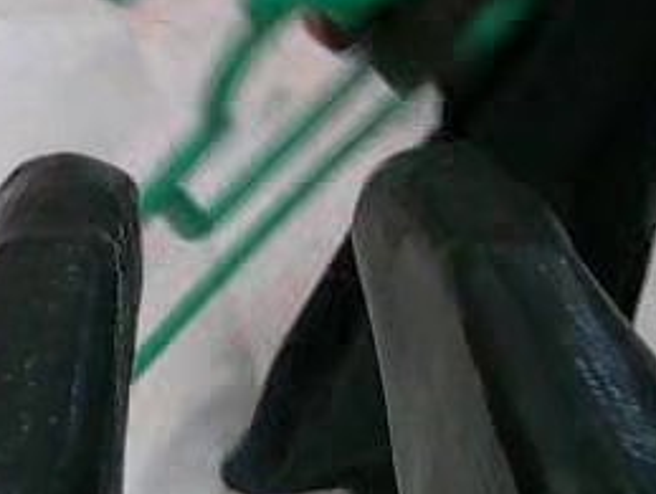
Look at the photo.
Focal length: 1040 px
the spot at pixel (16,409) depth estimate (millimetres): 60
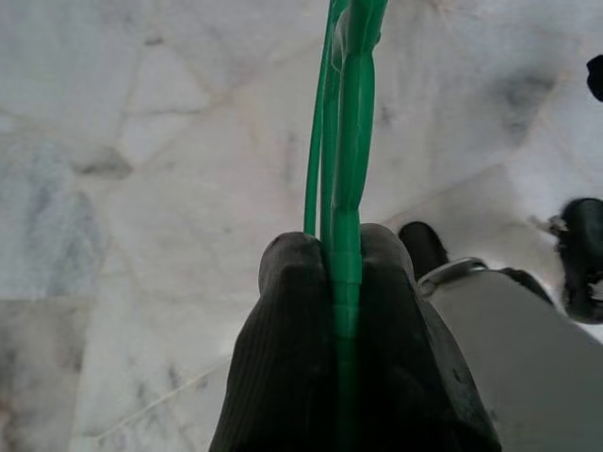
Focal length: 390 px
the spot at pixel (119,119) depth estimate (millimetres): 679
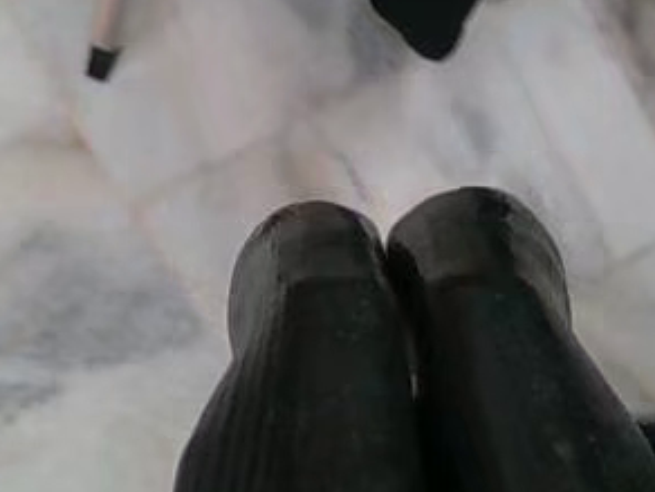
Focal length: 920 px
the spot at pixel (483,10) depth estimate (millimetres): 962
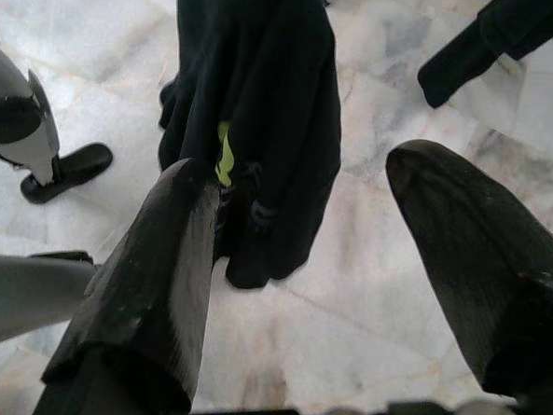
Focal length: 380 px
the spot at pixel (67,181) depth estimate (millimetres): 750
